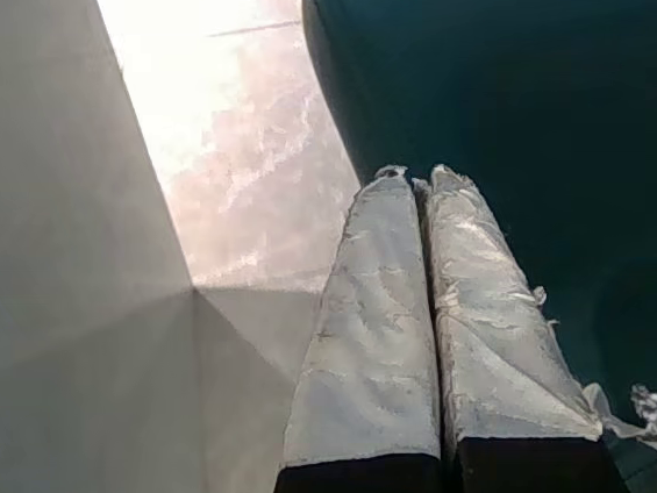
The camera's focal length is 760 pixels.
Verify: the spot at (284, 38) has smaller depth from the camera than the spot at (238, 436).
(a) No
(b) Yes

a

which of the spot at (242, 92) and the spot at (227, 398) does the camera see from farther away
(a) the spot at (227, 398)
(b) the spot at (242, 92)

b

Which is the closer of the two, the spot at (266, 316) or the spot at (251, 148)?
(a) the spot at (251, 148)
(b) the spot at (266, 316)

b

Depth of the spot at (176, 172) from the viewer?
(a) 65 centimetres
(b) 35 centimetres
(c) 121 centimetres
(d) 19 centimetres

c

